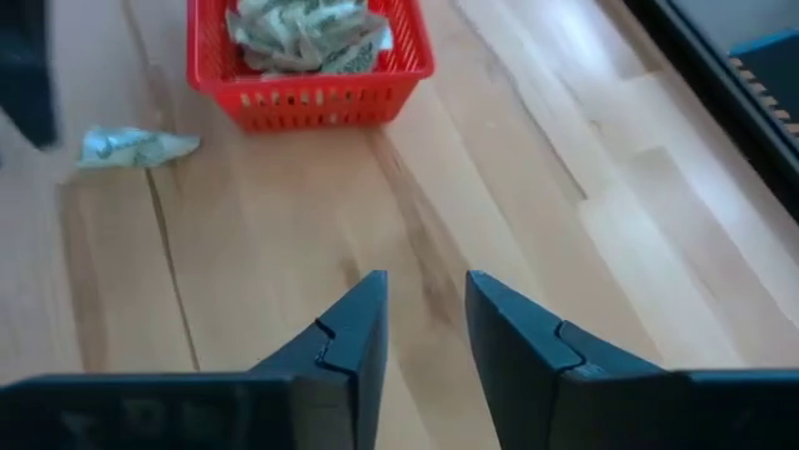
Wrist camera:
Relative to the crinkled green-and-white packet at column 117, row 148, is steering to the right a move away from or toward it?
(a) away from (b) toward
a
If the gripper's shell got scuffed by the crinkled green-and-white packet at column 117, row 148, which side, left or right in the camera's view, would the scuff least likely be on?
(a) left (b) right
b
